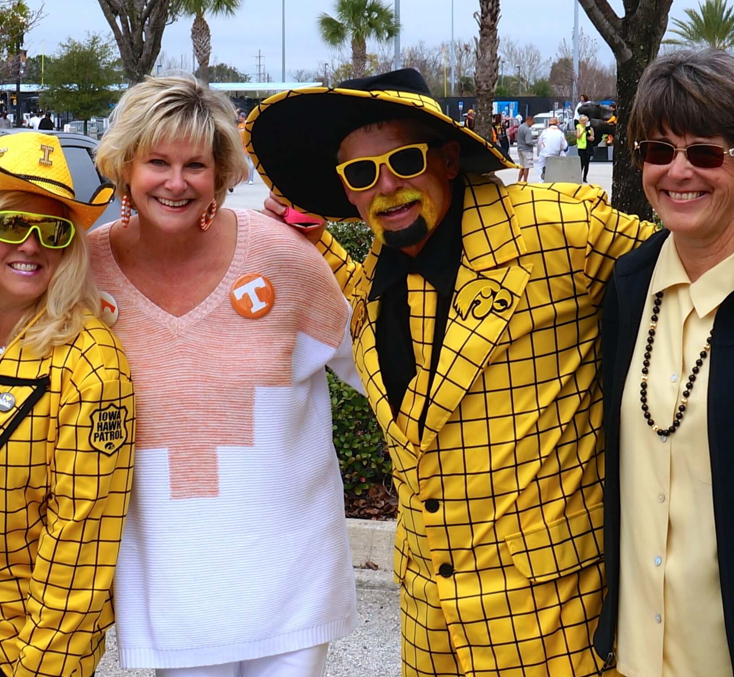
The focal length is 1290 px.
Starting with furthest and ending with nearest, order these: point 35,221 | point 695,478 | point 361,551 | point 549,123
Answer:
point 549,123 → point 361,551 → point 35,221 → point 695,478

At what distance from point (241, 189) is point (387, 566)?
26331mm

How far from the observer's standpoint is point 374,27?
55232 mm

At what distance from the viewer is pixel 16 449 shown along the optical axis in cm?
245

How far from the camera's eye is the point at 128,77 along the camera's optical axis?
15.8 meters

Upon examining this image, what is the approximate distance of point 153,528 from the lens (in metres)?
2.66

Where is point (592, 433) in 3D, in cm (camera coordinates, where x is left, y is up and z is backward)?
(-42, -18, -242)

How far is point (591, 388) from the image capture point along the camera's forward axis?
2.44 meters

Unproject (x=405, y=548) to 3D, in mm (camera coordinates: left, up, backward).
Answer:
(-78, -419, -2555)

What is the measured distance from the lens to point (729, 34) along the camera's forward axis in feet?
169

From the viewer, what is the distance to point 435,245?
2.50 metres

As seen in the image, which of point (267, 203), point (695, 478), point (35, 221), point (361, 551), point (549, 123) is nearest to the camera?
point (695, 478)

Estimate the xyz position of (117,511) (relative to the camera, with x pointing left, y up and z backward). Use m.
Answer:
(0.49, -0.34, -2.52)

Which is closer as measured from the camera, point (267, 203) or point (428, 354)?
point (428, 354)

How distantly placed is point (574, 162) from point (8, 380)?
24.6 meters

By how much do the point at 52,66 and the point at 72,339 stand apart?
52.9 m

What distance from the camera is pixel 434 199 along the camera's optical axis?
248 cm

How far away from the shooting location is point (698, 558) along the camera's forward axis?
2.16 metres

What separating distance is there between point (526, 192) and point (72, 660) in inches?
50.0

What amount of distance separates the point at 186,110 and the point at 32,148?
0.31 m

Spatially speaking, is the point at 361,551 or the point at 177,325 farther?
the point at 361,551

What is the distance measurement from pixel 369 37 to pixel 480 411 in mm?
55323
